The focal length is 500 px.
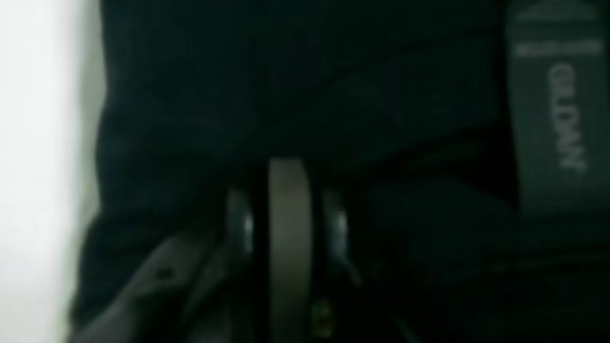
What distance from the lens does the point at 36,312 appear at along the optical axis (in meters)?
0.12

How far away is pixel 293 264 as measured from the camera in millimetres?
95

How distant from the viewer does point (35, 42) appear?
0.439ft

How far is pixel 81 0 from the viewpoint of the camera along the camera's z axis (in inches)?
5.37

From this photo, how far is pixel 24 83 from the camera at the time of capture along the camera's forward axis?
0.13 metres

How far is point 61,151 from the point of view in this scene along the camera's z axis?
5.08 inches

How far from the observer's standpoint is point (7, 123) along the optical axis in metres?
0.13

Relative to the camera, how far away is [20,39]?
0.13 meters

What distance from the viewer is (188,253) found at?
91 mm
